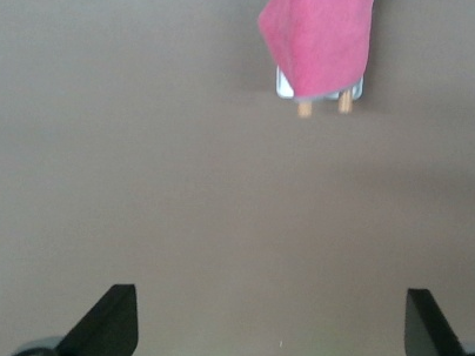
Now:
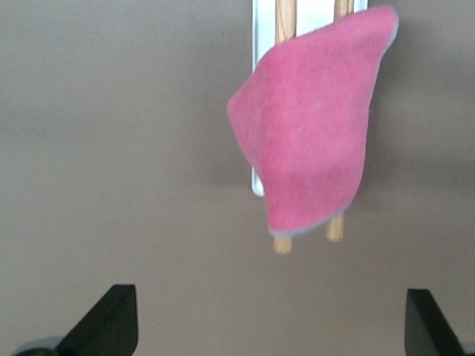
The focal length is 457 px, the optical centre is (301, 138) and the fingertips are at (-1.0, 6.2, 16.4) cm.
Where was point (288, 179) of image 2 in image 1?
[310, 51]
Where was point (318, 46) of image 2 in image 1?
out of view
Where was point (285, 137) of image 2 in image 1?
[308, 17]
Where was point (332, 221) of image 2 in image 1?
[343, 95]
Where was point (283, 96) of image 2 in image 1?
out of view
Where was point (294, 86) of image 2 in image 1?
out of view
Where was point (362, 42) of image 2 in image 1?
out of view
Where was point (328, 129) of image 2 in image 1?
[340, 14]
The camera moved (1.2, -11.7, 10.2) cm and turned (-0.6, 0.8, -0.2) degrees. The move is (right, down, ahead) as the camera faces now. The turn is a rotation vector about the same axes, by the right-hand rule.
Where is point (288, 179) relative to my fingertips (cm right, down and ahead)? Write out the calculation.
In image 1: (310, 51)
Lens distortion: small
Corrected for the turn = (310, 51) rotated by (0.6, -0.8, 0.2) degrees = (304, 46)
Disparity in y = 46 - 179 = -133 px
Pixels from centre = 46 - 138 = -92 px
Depth = (focal length * move down - pixels from centre * move ahead) / disparity = (457 * (-11.7) - (-92) * 10.2) / (-133) = (-5346.9 - (-938.4)) / (-133) = -4408.5 / (-133) = 33.1 cm
Right of the camera = (x - centre x) * depth / focal length = (288 - 301) * 33.1 / 457 = -0.9 cm
Down from the camera = (y - centre y) * depth / focal length = (179 - 138) * 33.1 / 457 = 3.0 cm
From the fingertips = (right, down, depth) - fingertips = (-0.9, 3.0, 33.1) - (-1.0, 6.2, 16.4) = (0.1, -3.2, 16.7) cm
Between the fingers? no
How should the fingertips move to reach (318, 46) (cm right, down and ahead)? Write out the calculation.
In image 1: out of view, so can't triangulate
Depth by eye ≈ 31.0 cm
Right of the camera = (x - centre x) * depth / focal length = (318 - 301) * 31.0 / 457 = 1.2 cm
Down from the camera = (y - centre y) * depth / focal length = (46 - 138) * 31.0 / 457 = -6.2 cm
From the fingertips = (right, down, depth) - fingertips = (1.2, -6.2, 31.0) - (-1.0, 6.2, 16.4) = (2.2, -12.4, 14.6) cm
Between the fingers? no
